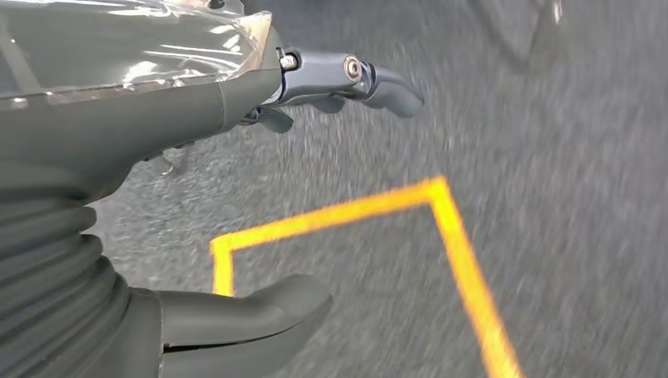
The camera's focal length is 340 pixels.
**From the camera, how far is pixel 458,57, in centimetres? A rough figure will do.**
70 centimetres or so.

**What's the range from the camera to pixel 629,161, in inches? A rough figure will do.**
Looks like 21 inches.

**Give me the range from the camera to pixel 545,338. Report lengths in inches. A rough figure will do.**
Roughly 18 inches.

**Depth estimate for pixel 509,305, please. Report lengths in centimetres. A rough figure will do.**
Pixel 509,305 sits about 49 centimetres away.

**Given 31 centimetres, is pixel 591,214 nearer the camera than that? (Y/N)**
N

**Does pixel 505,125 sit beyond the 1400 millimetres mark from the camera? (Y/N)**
N

